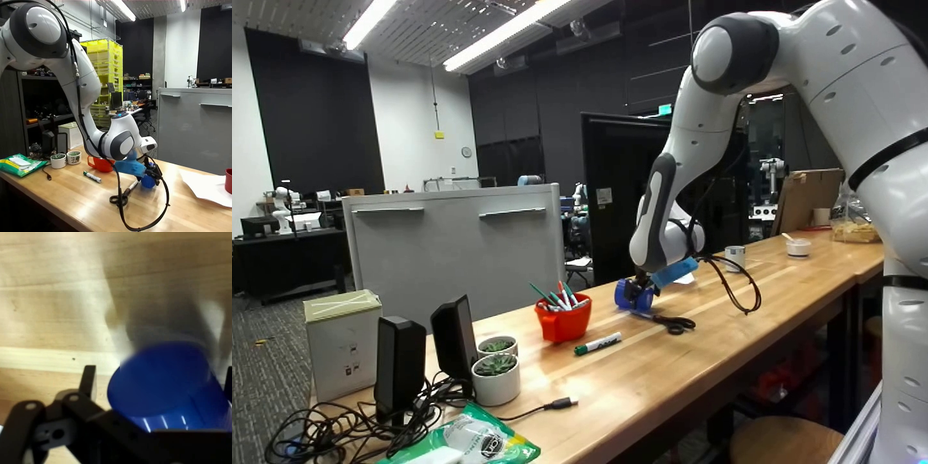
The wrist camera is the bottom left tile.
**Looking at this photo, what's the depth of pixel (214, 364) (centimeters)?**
16.7 centimeters

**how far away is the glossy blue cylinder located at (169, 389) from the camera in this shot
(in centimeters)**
12.7 centimeters

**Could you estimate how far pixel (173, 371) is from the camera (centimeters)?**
13.5 centimeters

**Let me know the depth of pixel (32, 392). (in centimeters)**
23.6 centimeters

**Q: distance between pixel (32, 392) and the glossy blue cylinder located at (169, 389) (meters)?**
0.159 meters

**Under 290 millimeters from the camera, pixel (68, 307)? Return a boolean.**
True

